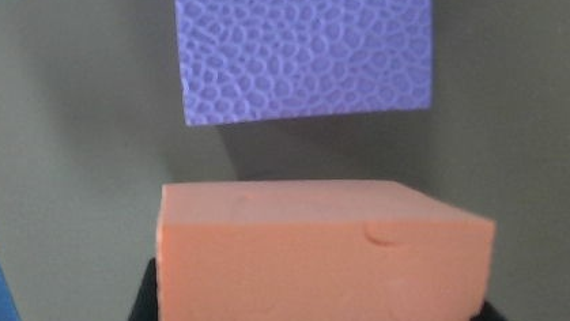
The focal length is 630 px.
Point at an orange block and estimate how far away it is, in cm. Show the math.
Pixel: (319, 299)
Edges: (161, 320), (468, 320)
Apparent span = 468 - 161 = 307 px
Real span ~ 5.9 cm
Distance from the camera = focal length * real span / apparent span = 630 * 5.9 / 307 = 12.1 cm
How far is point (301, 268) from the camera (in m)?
0.117
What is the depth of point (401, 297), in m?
0.119
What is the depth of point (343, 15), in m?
0.141
